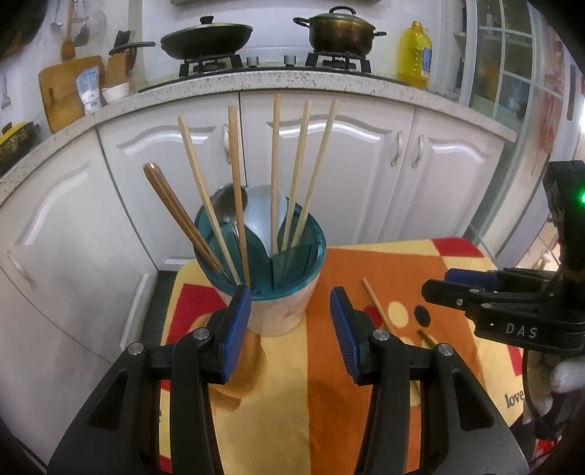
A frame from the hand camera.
The estimated depth of the spot at (255, 307) from the camera is 7.2 inches.
Measured from the camera, the spot at (154, 200) is 24.6 inches away.
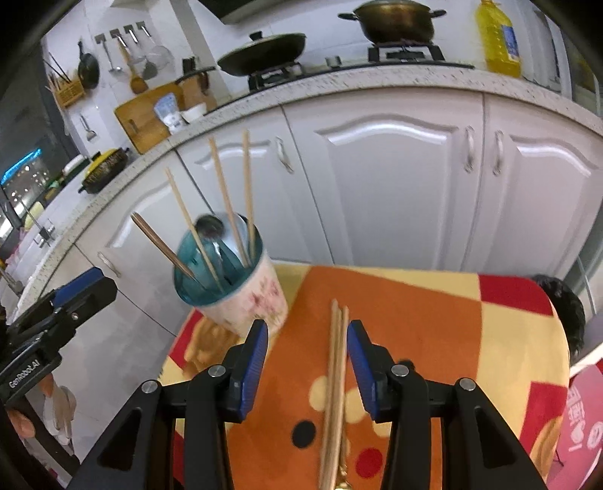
The estimated depth of the spot at (241, 146) from the camera is 22.7 inches.
Measured from the camera, the spot at (450, 115) is 12.5 inches away.
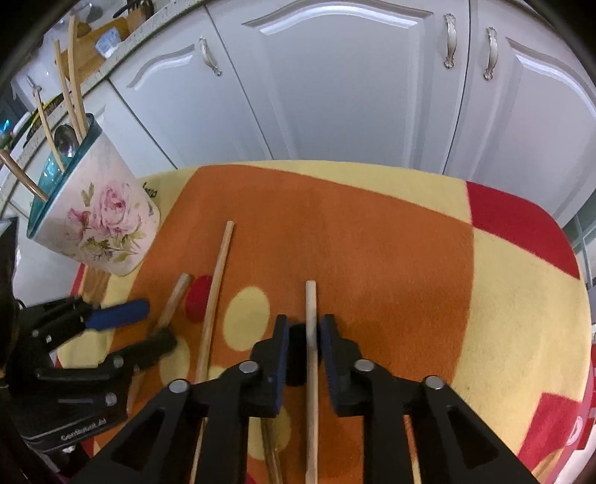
The estimated depth of the spot at (202, 274) from the camera is 6.3 inches.
Measured from the camera, the spot at (411, 107) is 12.5 inches away.
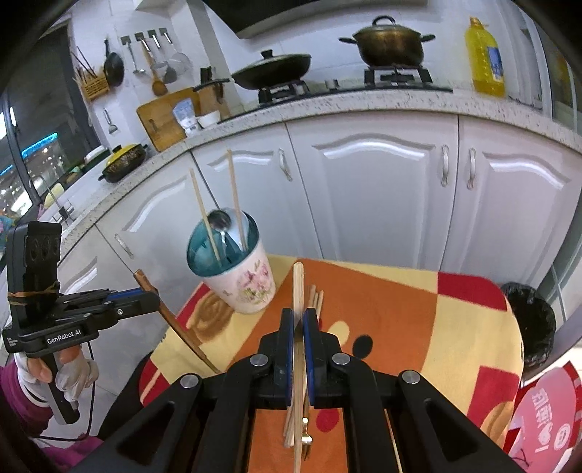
The estimated depth of the spot at (453, 248) from the camera is 22.0 inches.
Measured from the camera, the spot at (321, 93) is 18.9 inches away.
